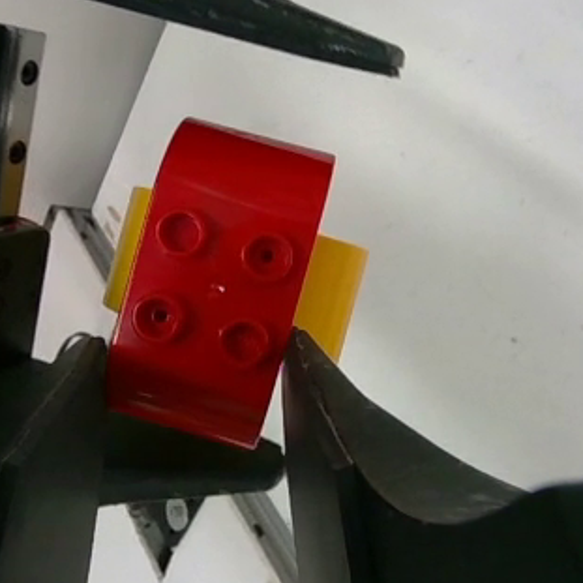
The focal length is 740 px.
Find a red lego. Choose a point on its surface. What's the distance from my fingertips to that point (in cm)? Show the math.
Where the fingertips would meet: at (197, 348), depth ≈ 14.9 cm
Red lego: at (239, 199), depth ≈ 13.6 cm
Forward = object depth - fingertip depth = 13.6 - 14.9 = -1.3 cm
Right of the fingertips ≈ 0.8 cm
Down from the fingertips ≈ -2.9 cm
Total distance = √(forward² + right² + down²) = √((-1.3)² + 0.8² + (-2.9)²) = 3.3 cm
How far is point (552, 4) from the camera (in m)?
0.39
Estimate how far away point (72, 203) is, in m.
0.88
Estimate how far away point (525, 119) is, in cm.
39.8
